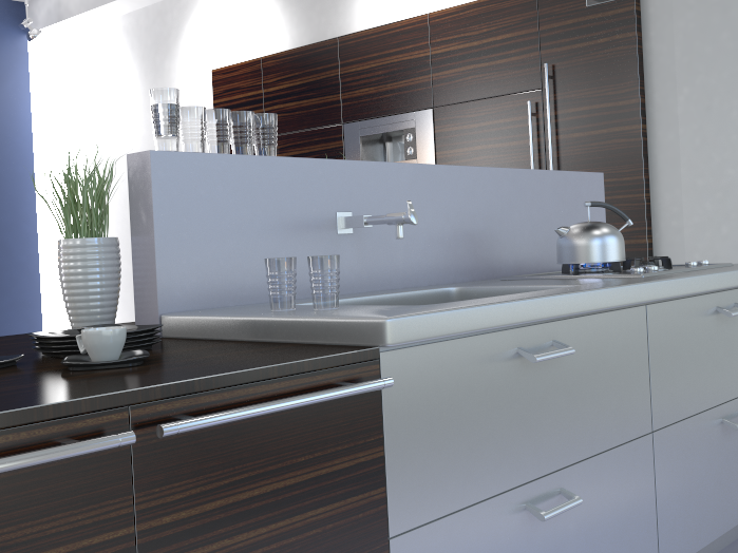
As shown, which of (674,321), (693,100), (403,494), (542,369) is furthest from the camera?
(693,100)

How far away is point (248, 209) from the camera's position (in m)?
2.45

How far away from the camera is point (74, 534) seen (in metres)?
1.30

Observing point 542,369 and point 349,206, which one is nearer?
point 542,369

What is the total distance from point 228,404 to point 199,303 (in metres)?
0.86

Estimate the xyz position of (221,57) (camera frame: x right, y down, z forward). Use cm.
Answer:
(-116, -173, 735)

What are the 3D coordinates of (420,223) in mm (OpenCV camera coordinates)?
(165, -170, 2966)

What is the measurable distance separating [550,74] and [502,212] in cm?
226

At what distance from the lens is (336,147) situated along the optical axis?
21.2ft

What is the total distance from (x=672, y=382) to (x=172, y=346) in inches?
57.6

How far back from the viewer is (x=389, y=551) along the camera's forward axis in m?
1.78

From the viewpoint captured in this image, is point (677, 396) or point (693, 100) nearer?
point (677, 396)

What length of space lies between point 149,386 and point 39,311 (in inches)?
313

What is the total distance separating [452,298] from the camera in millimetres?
2886

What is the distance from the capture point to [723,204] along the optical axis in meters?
4.71

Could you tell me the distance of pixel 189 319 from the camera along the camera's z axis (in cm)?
216

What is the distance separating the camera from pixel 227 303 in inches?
94.2

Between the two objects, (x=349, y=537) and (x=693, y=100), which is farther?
(x=693, y=100)

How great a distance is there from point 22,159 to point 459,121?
482cm

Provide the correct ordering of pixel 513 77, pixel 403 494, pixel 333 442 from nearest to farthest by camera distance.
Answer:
pixel 333 442, pixel 403 494, pixel 513 77

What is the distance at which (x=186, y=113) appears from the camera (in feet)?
7.70

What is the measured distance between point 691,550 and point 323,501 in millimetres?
1550

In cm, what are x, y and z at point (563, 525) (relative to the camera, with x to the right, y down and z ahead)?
(46, 59, 223)
